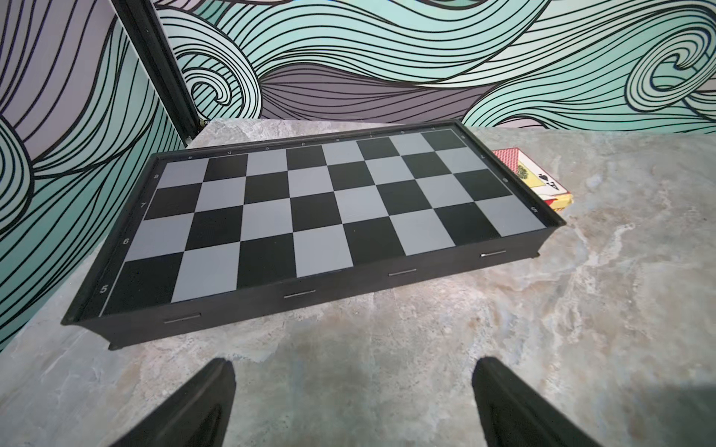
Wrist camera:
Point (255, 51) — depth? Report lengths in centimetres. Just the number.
36.6

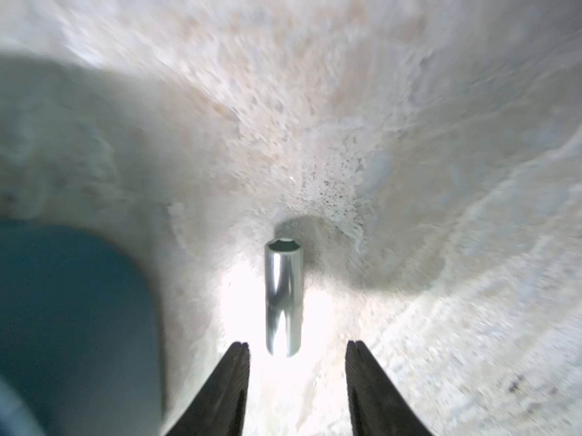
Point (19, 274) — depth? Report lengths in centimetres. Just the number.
7.0

